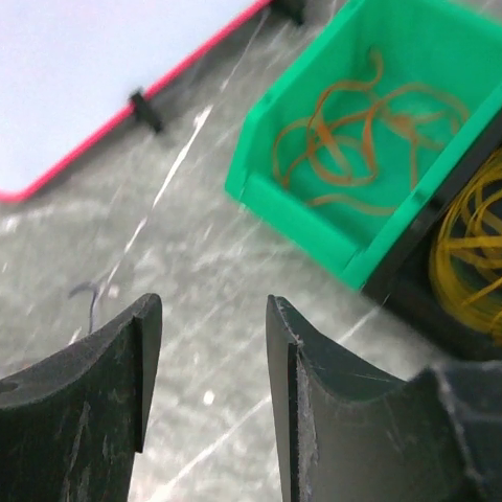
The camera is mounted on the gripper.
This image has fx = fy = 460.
Prompt: Along the approach vector, what's the offset from the TCP to the whiteboard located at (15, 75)?
Response: Something like 252 mm.

Prompt: Along the approach vector, what's the offset from the TCP to the green plastic bin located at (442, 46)?
Response: Something like 224 mm.

Prompt: Find the left/right offset of the whiteboard relative to the tips of the gripper.
Response: About 166 mm to the left.

Prompt: Which direction and how far sideways to align the fingertips with the green plastic bin?
Response: Probably 150 mm to the right.

